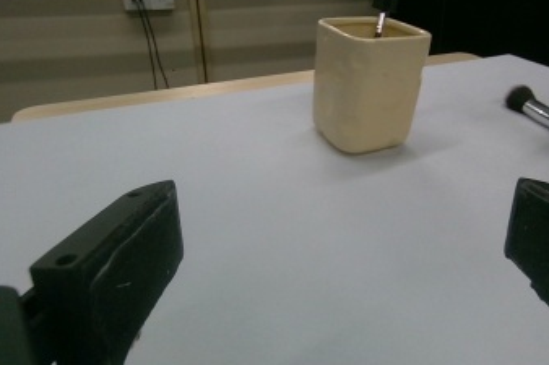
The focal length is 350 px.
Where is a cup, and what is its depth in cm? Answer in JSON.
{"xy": [369, 67], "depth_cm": 28.3}
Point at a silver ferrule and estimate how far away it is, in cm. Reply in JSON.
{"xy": [535, 109], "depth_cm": 41.4}
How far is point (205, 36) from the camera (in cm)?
144.1
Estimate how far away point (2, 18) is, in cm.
107.9
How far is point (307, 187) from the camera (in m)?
0.292
